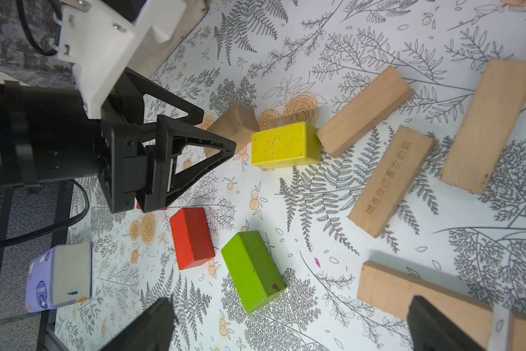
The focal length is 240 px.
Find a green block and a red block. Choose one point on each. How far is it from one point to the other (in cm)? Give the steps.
Green block: pixel (253, 271), depth ≈ 21.5 cm
Red block: pixel (191, 235), depth ≈ 27.4 cm
Offset in the image plane ≈ 8.0 cm
Depth offset = 27.4 - 21.5 = 5.9 cm
Total distance = √(offset in the image plane² + depth offset²) = √(8.0² + 5.9²) = 9.9 cm
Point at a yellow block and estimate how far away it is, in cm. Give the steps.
Position in the image: (284, 146)
Edge pixels: (251, 149), (319, 141)
Apparent size = √((319 - 251)² + (149 - 141)²) = 68 px
Physical size ≈ 6.4 cm
Distance from the camera = focal length × physical size / apparent size = 240 × 6.4 / 68 = 22.6 cm
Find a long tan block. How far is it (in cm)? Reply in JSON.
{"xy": [503, 89], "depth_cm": 14.5}
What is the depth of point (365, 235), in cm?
19.5
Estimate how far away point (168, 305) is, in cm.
9.5
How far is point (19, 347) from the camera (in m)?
0.510
